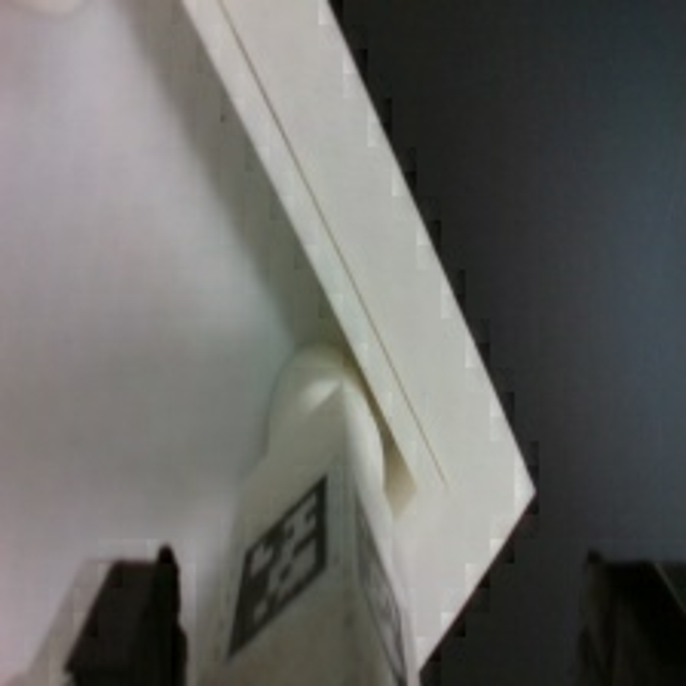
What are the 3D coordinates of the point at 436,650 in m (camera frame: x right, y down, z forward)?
(0.033, 0.065, 0.179)

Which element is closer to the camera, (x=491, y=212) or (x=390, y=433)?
(x=390, y=433)

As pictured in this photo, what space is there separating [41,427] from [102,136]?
53 millimetres

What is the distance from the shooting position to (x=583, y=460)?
0.179 metres

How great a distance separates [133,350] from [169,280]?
1.6 cm

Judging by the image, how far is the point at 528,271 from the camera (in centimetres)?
16.7

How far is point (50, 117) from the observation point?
136 mm

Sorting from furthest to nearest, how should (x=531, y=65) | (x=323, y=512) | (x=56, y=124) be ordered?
(x=531, y=65)
(x=56, y=124)
(x=323, y=512)

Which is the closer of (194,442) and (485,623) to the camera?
(194,442)

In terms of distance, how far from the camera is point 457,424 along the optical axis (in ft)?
0.453

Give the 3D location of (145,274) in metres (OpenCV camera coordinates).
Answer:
(-0.060, -0.011, 0.144)

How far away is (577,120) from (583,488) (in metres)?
0.075

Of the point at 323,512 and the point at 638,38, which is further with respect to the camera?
the point at 638,38

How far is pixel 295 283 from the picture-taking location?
0.151 m

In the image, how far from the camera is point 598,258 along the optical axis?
171 millimetres

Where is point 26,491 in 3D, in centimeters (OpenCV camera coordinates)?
(-9.7, 2.6, 14.7)

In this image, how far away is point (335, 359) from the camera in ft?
0.482

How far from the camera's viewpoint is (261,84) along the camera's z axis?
11.9 centimetres

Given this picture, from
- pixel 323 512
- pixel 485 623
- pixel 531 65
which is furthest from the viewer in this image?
pixel 485 623

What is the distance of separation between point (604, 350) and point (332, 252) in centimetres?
10.9

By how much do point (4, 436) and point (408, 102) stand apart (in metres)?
0.135

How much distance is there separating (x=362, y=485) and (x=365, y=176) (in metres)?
0.047

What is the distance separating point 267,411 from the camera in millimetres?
155
